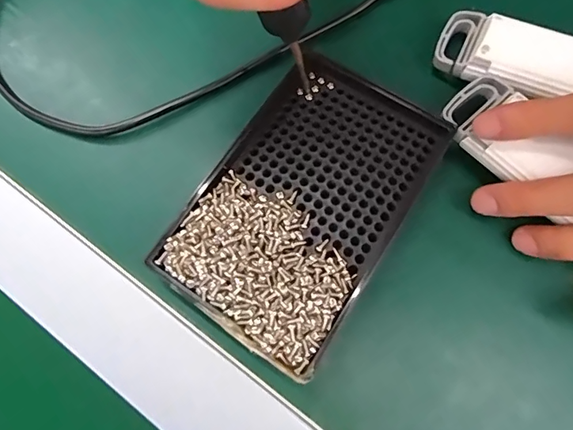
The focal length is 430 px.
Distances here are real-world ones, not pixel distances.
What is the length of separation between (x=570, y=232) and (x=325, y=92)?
0.440 ft

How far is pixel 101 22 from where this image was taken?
26.7 cm

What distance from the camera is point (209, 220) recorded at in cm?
19.9

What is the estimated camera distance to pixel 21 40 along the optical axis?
0.851 ft

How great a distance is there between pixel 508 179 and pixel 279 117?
11.7 centimetres

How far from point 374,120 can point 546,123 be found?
0.08 m

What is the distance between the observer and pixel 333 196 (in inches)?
8.20

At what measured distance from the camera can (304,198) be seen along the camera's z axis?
20.9cm

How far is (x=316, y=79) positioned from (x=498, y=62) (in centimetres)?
9.4

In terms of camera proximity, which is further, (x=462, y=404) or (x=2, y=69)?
(x=462, y=404)

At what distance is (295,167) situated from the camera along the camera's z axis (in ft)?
0.70

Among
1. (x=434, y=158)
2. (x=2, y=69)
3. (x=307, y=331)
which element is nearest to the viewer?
(x=307, y=331)

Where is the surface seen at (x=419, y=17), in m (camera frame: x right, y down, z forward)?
(0.083, -0.123, 0.256)

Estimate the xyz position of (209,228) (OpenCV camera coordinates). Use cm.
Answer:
(-3.5, 0.6, 19.8)

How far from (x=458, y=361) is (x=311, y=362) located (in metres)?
0.30

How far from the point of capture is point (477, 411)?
1.229 feet

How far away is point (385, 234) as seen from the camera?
0.20 meters

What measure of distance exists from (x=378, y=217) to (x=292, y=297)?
0.183 ft

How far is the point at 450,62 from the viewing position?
22.5 centimetres

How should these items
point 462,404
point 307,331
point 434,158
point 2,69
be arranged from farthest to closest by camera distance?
1. point 462,404
2. point 2,69
3. point 434,158
4. point 307,331

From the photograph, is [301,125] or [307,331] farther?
[301,125]

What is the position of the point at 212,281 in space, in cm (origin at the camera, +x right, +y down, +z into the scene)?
(-3.2, 2.9, 19.0)
